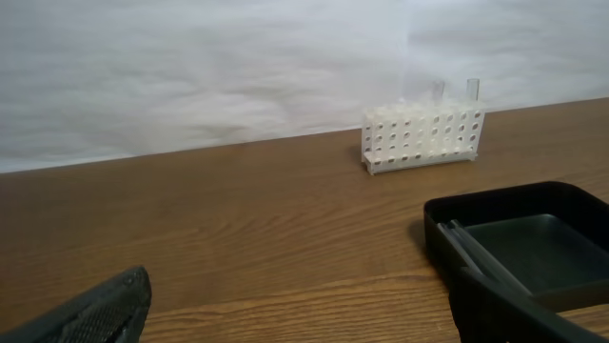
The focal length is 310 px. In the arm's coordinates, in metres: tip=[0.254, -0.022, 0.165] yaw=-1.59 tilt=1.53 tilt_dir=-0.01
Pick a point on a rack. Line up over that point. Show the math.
Rack: at (421, 138)
Spot straight below the gripper: below the image
Error right in the image ≈ 0.163 m
Error up in the image ≈ 0.371 m
Image right, in the arm's axes = (cos(yaw), sin(yaw)) = (cos(-1.59), sin(-1.59)) = (-0.019, -1.000)
Image up, in the arm's axes = (-sin(yaw), cos(yaw)) = (1.000, -0.019)
Move = error right · image right + error up · image up = 0.163 · (-0.019, -1.000) + 0.371 · (1.000, -0.019) = (0.368, -0.170) m
Goal = tip + move = (0.254, -0.022) + (0.368, -0.170) = (0.622, -0.192) m
Distance to move = √(0.368² + (-0.170)²) = 0.405 m
Already lined up (within 0.02 m)? 0.405 ≥ 0.02, so no
